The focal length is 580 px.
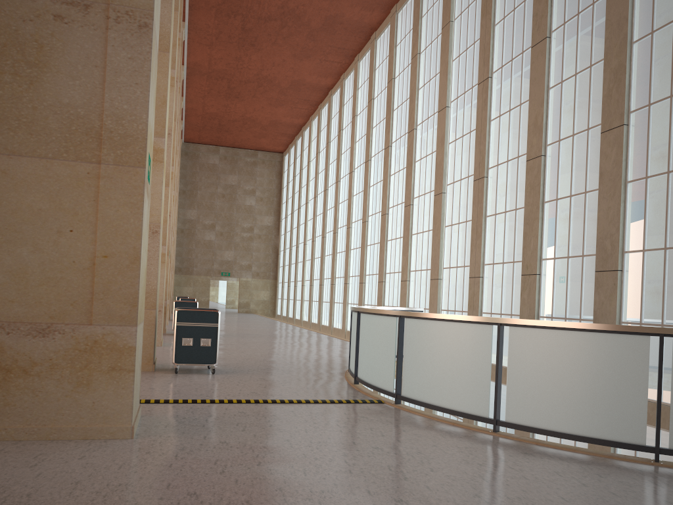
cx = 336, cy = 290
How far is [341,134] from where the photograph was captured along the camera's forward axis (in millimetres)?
39506

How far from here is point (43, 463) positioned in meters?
6.31

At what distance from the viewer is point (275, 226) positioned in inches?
2457

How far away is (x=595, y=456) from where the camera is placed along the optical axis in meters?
7.76

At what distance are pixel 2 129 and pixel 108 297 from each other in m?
2.41

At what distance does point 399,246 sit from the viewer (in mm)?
28287

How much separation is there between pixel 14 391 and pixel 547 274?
46.0 ft

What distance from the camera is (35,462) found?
6.32 m

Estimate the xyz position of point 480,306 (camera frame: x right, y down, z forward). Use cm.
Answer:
(499, 56, 2023)

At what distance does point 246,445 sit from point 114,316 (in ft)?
7.79

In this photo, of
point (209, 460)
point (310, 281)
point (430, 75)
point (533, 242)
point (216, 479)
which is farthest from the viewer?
point (310, 281)

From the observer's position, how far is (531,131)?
17.7 metres

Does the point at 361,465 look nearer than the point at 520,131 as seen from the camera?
Yes

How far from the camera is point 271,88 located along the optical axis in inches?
1700

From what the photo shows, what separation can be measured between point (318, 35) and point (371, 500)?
33.2m

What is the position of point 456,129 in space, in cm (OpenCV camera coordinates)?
(472, -632, 2287)

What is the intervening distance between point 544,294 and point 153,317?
1084cm

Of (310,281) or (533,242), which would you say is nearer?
(533,242)

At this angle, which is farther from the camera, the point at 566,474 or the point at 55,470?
the point at 566,474

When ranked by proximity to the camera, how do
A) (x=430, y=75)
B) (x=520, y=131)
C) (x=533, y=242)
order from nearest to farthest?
1. (x=533, y=242)
2. (x=520, y=131)
3. (x=430, y=75)

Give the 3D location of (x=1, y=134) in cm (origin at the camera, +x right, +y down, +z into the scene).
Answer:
(-413, -193, 718)

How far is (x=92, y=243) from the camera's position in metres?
7.45

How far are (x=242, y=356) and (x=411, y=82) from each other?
646 inches
